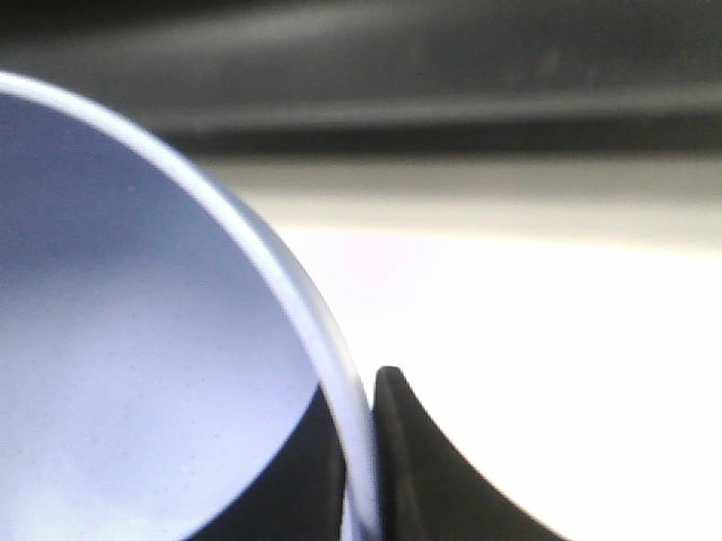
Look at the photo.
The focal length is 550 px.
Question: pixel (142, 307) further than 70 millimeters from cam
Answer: yes

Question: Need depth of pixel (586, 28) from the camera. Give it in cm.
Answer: around 25.4 centimeters

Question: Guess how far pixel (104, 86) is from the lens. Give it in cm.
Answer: around 34.7 centimeters

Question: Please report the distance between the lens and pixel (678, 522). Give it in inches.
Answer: around 12.6 inches

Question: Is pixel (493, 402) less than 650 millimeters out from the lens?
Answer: yes

